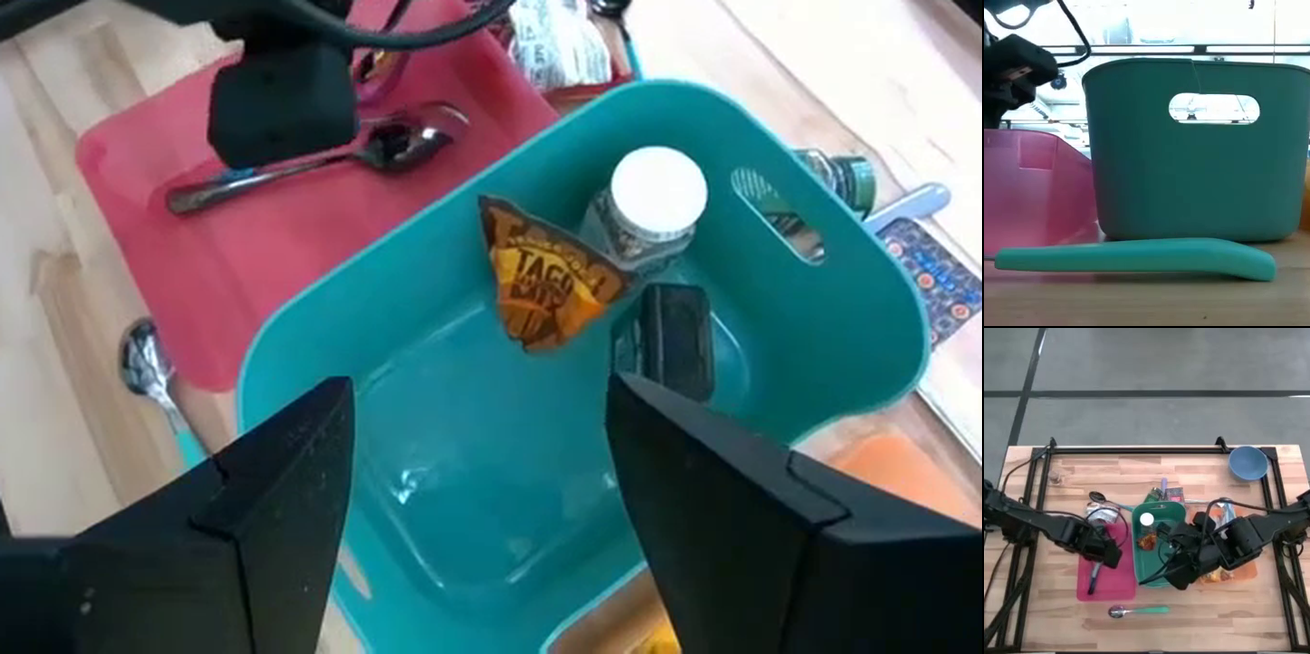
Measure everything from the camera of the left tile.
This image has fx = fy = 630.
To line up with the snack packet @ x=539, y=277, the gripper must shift right.
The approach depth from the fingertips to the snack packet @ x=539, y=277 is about 0.215 m.
